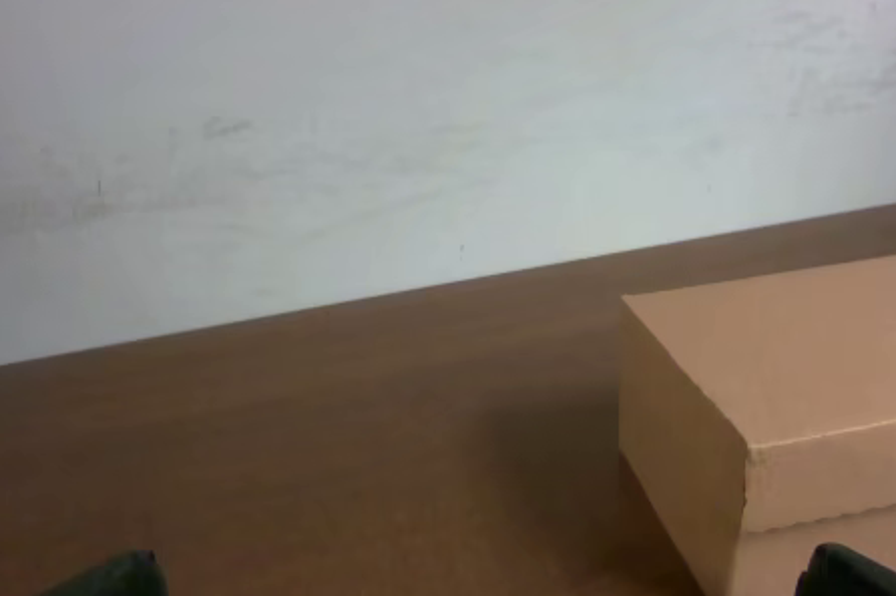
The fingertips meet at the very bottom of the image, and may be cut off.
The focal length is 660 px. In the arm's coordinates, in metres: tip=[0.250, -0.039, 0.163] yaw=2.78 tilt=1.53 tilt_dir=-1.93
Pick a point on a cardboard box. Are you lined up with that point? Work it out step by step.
Cardboard box: pixel (876, 406)
Going straight down, the gripper lands: below the image
Gap right in the image ≈ 0.142 m
Gap up in the image ≈ 0.140 m
Image right, in the arm's axes = (cos(yaw), sin(yaw)) = (cos(2.78), sin(2.78)) = (-0.935, 0.354)
Image up, in the arm's axes = (-sin(yaw), cos(yaw)) = (-0.354, -0.935)
Move = gap right × image right + gap up × image up = 0.142 × (-0.935, 0.354) + 0.140 × (-0.354, -0.935) = (-0.182, -0.081) m
New position = tip + move = (0.250, -0.039) + (-0.182, -0.081) = (0.068, -0.120) m
Distance to move = √((-0.182)² + (-0.081)²) = 0.199 m
Lined up (within 0.02 m)? 0.199 ≥ 0.02, so no
